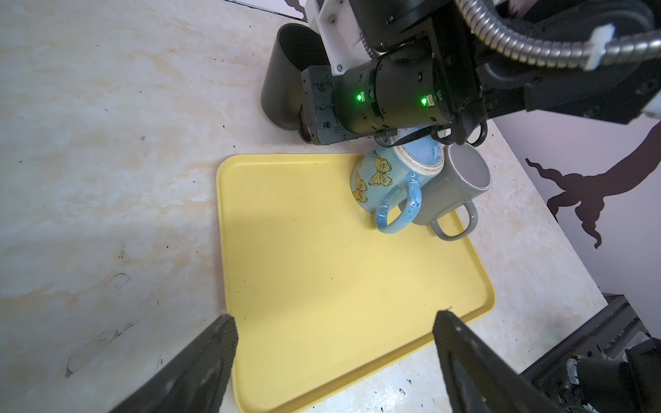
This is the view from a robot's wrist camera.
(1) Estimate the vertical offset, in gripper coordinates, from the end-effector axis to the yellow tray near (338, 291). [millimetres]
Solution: Down: 138mm
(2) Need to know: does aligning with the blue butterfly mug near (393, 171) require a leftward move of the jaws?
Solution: Nope
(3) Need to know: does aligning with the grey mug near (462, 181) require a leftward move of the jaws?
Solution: Nope
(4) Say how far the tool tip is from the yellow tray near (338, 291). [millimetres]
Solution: Approximately 200mm
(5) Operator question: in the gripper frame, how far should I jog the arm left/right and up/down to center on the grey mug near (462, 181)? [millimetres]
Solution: Right: 164mm / down: 26mm
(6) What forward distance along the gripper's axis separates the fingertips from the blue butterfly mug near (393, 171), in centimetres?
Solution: Approximately 20.3cm
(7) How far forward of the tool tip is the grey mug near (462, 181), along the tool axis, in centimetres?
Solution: Approximately 20.4cm
